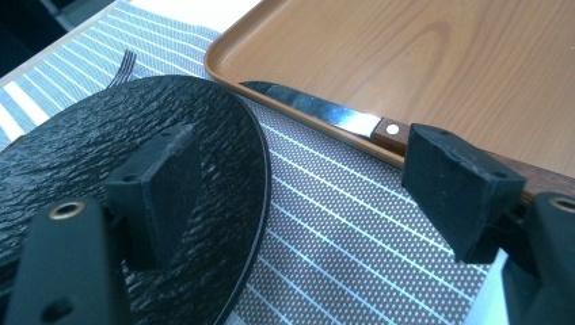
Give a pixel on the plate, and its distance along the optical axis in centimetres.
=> (99, 130), 20 centimetres
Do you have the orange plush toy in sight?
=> No.
